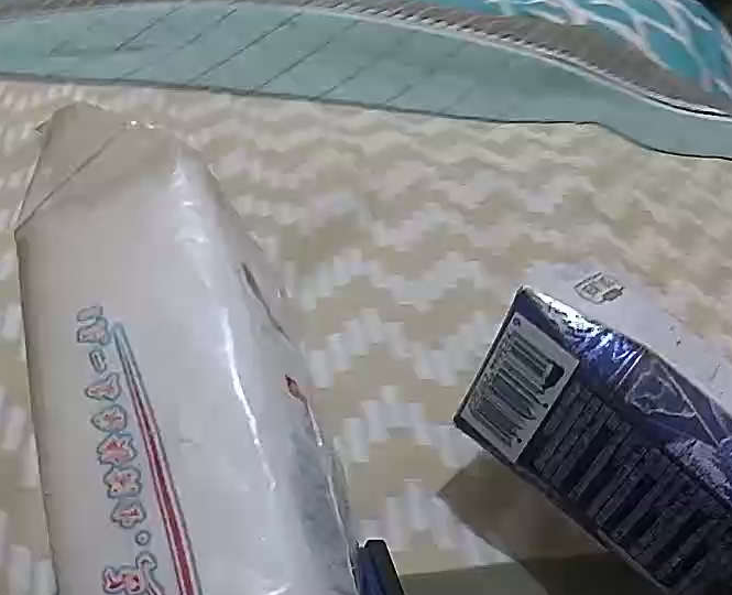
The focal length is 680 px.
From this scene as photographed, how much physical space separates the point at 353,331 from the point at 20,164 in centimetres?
16.5

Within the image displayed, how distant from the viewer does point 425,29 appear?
43.2 centimetres

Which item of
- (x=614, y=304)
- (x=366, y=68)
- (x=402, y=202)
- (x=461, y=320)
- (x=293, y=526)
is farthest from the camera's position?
(x=366, y=68)

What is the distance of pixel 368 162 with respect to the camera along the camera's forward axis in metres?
0.317

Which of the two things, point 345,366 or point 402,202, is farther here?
point 402,202

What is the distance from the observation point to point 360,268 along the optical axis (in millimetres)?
254

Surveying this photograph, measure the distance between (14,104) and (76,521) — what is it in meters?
0.297

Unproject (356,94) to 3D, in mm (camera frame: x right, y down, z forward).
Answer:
(-3, -118, 381)

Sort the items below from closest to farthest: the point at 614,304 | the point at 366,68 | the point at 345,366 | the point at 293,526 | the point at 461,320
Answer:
the point at 293,526 → the point at 614,304 → the point at 345,366 → the point at 461,320 → the point at 366,68

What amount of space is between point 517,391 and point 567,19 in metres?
0.509

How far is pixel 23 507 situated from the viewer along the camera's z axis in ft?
0.492

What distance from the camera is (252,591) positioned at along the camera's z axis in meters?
0.066

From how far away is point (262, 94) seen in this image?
13.99 inches

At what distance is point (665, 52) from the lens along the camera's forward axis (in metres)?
0.600

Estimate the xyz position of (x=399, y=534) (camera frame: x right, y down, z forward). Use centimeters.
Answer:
(1.0, 6.2, 17.2)

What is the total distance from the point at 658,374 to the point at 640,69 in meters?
0.463

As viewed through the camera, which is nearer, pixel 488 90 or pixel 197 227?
pixel 197 227

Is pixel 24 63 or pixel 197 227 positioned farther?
pixel 24 63

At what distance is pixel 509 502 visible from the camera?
0.187m

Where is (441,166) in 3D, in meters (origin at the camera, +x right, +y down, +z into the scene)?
(0.038, -0.065, 0.329)

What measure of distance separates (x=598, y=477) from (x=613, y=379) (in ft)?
0.077

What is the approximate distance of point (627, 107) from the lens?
0.465 meters

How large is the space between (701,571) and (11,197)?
26.7cm
